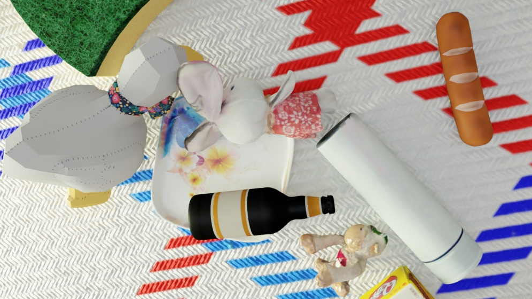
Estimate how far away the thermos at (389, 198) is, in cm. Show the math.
Edge pixels: (333, 127), (469, 274)
True size parallel to the image plane ≈ 24.8 cm
Size in pixels = √((469 − 333)² + (274 − 127)²) = 200 px
Focal length ≈ 490 px
Depth = focal length × true size / size in pixels = 490 × 24.8 / 200 = 60.8 cm
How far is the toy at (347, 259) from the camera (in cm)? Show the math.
Edge pixels: (300, 241), (387, 241)
True size parallel to the image plane ≈ 11.0 cm
Size in pixels = 387 − 300 = 87 px
Depth = focal length × true size / size in pixels = 490 × 11.0 / 87 = 62.0 cm
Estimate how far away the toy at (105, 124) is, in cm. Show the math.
Edge pixels: (169, 40), (72, 207)
True size parallel to the image plane ≈ 23.7 cm
Size in pixels = √((169 − 72)² + (207 − 40)²) = 193 px
Depth = focal length × true size / size in pixels = 490 × 23.7 / 193 = 60.2 cm
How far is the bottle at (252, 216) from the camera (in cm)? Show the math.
Edge pixels: (189, 220), (334, 204)
True size parallel to the image plane ≈ 18.6 cm
Size in pixels = √((334 − 189)² + (220 − 204)²) = 146 px
Depth = focal length × true size / size in pixels = 490 × 18.6 / 146 = 62.4 cm
